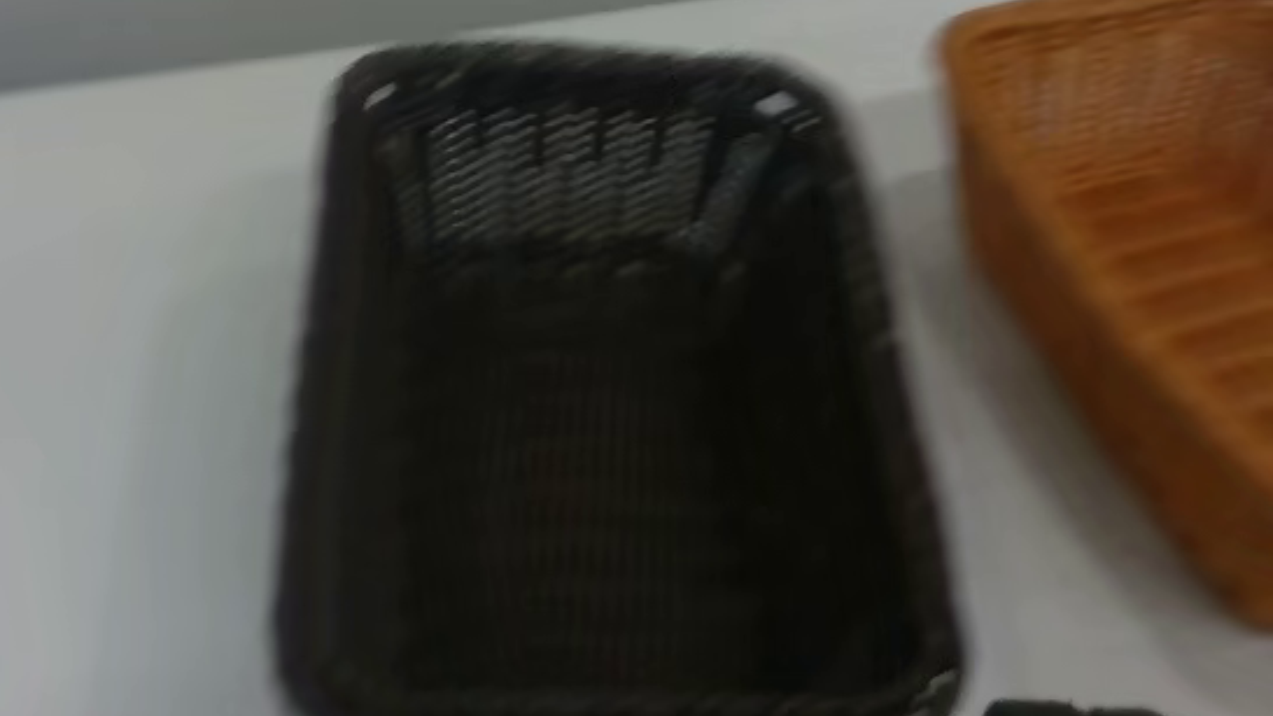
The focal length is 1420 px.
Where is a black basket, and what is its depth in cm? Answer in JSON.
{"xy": [598, 469], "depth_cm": 56.2}
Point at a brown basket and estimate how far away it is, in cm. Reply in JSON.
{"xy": [1157, 213], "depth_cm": 67.8}
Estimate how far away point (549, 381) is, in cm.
59.0
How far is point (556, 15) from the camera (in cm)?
85.1
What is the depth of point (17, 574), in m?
0.535
